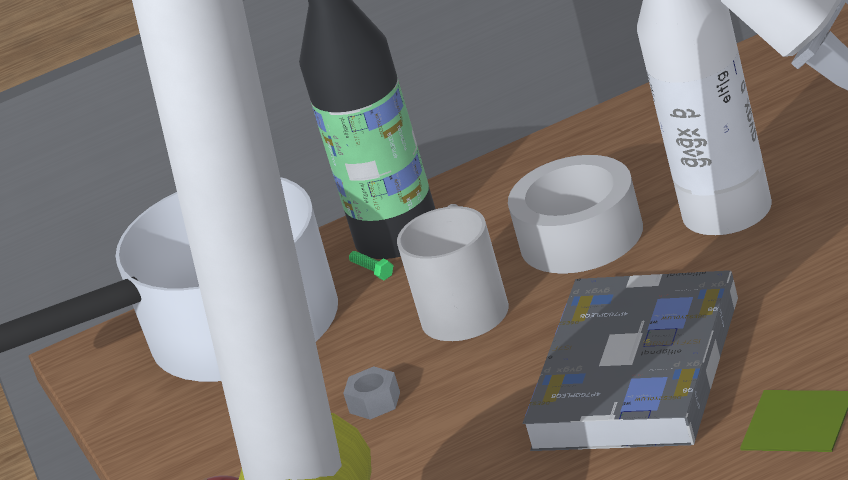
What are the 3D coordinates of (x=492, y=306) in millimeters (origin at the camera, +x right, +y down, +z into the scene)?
(56, 54, 2691)

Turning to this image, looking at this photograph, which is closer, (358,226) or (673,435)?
(673,435)

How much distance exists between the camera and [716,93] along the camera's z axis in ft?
8.728

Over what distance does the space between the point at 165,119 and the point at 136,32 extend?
316.4 centimetres

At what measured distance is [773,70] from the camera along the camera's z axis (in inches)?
115.39

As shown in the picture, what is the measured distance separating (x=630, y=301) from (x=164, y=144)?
0.586 meters

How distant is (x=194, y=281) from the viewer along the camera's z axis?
9.359 ft

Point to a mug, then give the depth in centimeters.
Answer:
[453,273], 265.9 centimeters

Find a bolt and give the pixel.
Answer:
(372, 264)

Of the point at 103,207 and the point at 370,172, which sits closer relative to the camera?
the point at 370,172

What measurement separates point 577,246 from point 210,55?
67.0 centimetres

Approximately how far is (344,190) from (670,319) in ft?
1.146

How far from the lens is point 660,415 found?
8.183 feet

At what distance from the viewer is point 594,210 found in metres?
2.719

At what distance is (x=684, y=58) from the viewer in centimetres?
264.0

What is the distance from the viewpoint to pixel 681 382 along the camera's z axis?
2.523m

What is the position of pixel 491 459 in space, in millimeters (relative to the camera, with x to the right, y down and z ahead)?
(52, 170, 2547)

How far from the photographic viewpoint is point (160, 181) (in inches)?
120.03
